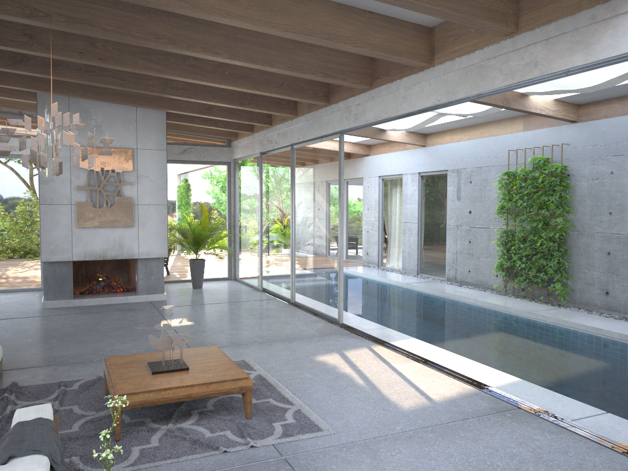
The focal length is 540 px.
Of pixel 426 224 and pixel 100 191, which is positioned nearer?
pixel 100 191

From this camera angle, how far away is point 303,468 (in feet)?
11.6

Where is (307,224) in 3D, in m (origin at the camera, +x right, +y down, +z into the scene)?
(-0.10, -0.18, 8.85)

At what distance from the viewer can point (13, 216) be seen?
34.8 feet

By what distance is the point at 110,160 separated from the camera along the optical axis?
9.24 meters

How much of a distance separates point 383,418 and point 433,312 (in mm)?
4861

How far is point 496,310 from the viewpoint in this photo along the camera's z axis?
9.25 metres

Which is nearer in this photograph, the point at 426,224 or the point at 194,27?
the point at 194,27

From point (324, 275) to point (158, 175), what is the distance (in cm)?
361

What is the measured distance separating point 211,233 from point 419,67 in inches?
236

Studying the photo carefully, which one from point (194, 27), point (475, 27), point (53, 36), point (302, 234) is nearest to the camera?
point (475, 27)

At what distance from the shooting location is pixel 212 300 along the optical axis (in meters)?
9.72

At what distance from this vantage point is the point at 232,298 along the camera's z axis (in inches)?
390

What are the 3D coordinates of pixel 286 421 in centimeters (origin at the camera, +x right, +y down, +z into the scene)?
(-22, 147, 430)

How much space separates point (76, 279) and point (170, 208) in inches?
93.8

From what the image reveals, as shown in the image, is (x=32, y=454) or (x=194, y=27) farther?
(x=194, y=27)

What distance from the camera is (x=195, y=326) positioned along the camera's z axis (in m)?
7.67

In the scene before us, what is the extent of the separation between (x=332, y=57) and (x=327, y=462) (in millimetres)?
4511

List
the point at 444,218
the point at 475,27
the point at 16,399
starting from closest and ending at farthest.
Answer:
1. the point at 475,27
2. the point at 16,399
3. the point at 444,218

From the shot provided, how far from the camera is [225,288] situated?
11.1 m

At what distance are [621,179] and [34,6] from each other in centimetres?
806

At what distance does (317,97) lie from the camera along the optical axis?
7586mm

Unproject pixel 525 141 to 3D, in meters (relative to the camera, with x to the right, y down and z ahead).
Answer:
(3.88, -1.71, 9.97)
